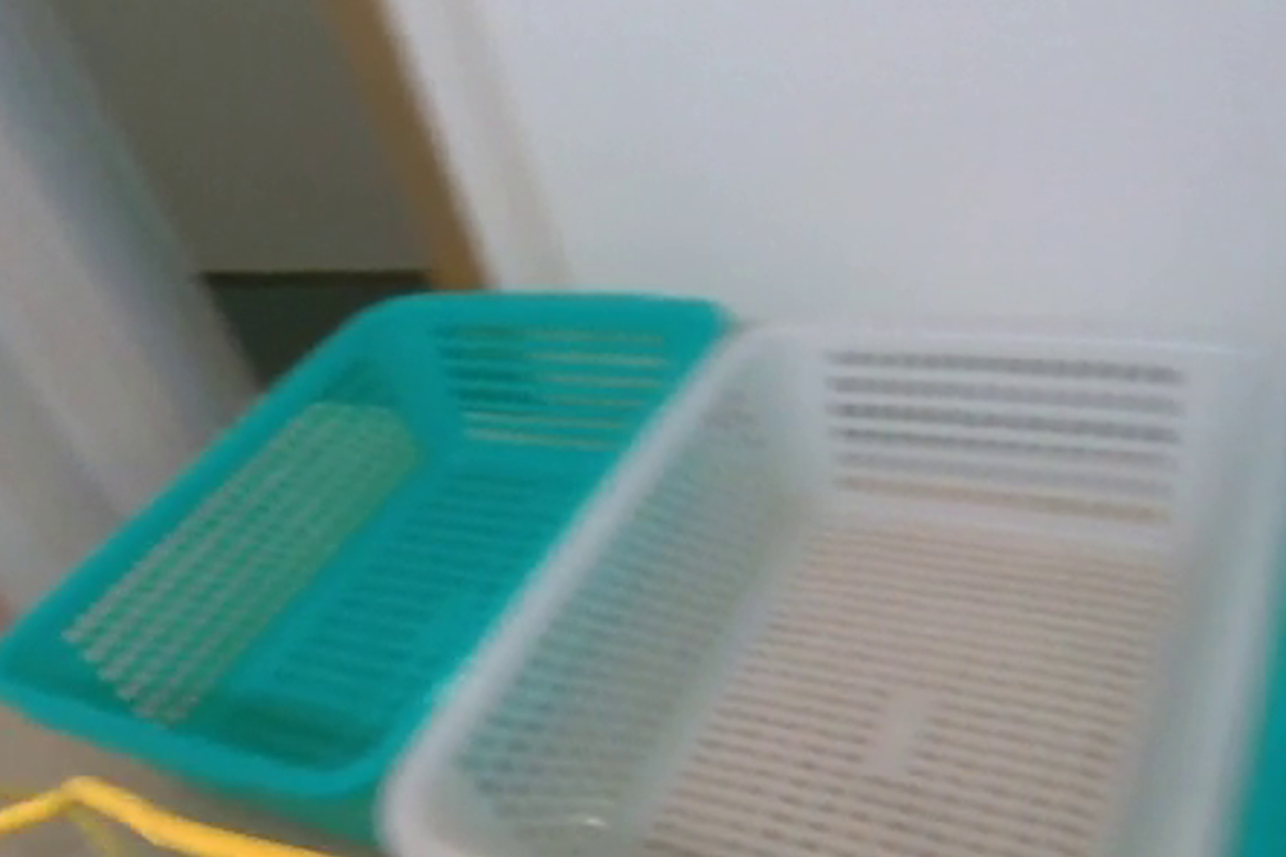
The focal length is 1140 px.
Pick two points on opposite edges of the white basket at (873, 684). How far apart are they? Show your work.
Physical size ~ 26.6 cm
Opposite edges: (551, 562), (1238, 742)
Size in pixels = sqrt((1238 - 551)**2 + (742 - 562)**2) = 710 px
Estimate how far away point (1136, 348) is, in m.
0.50
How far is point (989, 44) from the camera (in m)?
0.55
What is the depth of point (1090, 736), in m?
0.47
